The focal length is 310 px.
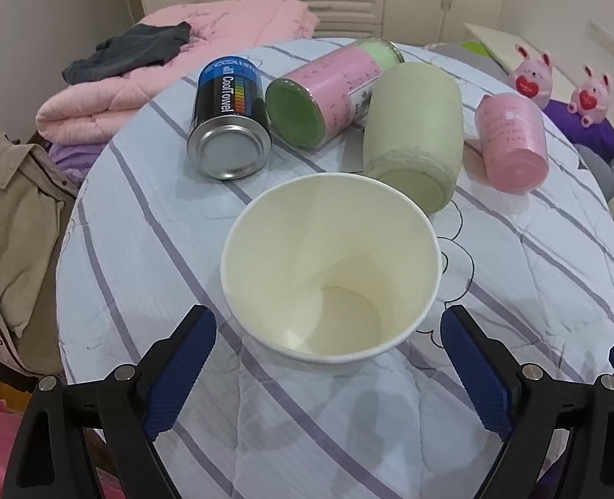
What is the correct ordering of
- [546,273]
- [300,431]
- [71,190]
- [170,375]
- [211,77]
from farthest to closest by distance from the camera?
[71,190]
[211,77]
[546,273]
[300,431]
[170,375]

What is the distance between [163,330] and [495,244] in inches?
8.97

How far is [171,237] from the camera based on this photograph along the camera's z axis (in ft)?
0.682

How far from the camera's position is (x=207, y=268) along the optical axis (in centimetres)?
19.3

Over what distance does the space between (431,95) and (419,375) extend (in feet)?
0.589

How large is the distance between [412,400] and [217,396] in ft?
0.342

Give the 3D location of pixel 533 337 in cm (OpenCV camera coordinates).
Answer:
(14.1, 6.0, 15.0)

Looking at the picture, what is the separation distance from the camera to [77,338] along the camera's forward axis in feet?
0.549

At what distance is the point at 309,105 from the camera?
20.7 cm

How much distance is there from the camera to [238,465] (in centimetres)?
12.9

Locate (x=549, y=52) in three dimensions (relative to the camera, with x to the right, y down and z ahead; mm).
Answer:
(1209, -963, 926)

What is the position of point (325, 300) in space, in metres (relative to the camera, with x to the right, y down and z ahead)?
(0.010, 0.028, 0.164)

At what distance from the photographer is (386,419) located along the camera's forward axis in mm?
139

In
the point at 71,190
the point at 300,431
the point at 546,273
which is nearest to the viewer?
the point at 300,431

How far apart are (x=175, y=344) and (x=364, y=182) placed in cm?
8.9

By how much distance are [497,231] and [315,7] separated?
1911mm

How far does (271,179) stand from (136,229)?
0.115 metres

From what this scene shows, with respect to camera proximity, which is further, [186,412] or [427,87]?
[427,87]

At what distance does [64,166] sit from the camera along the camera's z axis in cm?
85.3

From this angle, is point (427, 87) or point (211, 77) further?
point (211, 77)

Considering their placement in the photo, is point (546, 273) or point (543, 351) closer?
point (543, 351)

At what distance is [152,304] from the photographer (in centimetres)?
18.0

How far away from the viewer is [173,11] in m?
1.044
